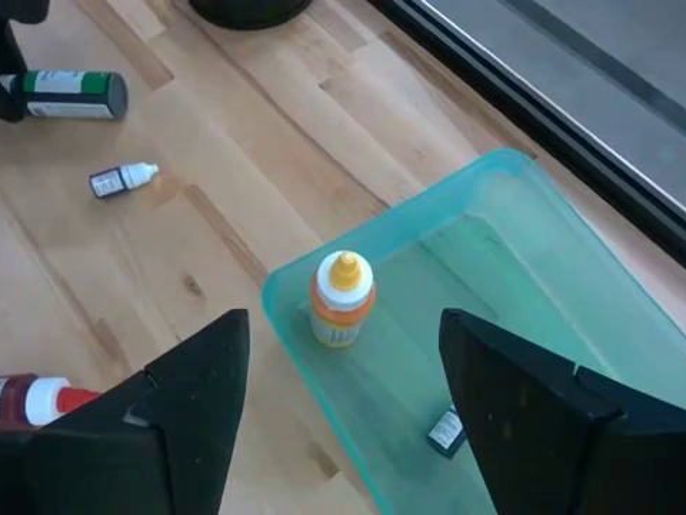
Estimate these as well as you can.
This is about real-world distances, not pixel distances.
the spot at pixel <335, 133> to the spot at pixel <139, 199> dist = 6.4 in
dist the spot at pixel <150, 276> to the spot at pixel <355, 269> = 6.9 in
range to the spot at pixel <150, 276> = 12.7 in
the spot at pixel <355, 269> camera depth = 8.6 in
depth reading for the spot at pixel <139, 199> = 13.5 in
farther target (the spot at pixel <669, 130>, the spot at pixel <526, 374>) = the spot at pixel <669, 130>
the spot at pixel <335, 133>/the spot at pixel <220, 324> farther from lens = the spot at pixel <335, 133>
